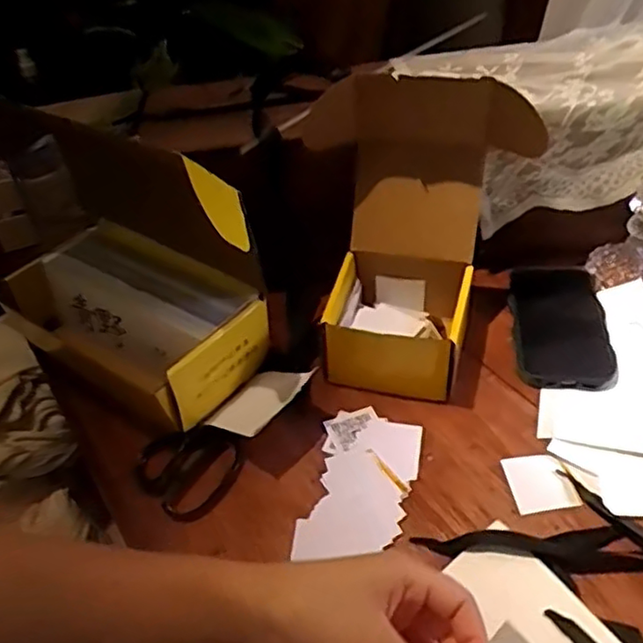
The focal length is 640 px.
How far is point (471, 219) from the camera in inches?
21.69

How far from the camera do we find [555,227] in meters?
0.646

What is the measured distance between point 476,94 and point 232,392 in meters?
0.312

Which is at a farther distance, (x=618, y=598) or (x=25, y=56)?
(x=25, y=56)

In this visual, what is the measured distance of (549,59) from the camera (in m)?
0.644

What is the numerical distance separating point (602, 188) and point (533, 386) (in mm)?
210

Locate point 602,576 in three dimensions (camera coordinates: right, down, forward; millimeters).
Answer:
(184, 168, 431)

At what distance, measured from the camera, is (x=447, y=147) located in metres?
0.551

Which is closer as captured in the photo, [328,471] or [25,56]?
[328,471]

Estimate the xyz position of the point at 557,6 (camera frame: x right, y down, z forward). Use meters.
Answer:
(0.278, -0.372, 0.770)

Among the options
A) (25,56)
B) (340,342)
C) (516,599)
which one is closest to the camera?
(516,599)

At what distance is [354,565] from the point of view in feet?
1.153

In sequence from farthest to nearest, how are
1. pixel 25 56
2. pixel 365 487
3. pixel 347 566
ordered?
pixel 25 56 → pixel 365 487 → pixel 347 566

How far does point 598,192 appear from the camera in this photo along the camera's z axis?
0.616 meters

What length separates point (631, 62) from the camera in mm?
619

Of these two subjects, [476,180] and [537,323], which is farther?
[537,323]

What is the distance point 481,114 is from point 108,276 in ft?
1.133

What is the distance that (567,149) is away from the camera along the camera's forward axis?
1.957ft

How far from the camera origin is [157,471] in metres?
0.506

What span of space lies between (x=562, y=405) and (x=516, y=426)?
0.041 m

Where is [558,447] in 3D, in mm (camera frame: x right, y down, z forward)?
(180, 96, 499)

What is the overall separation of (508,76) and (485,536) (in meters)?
0.433

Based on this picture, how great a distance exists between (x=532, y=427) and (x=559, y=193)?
0.776ft
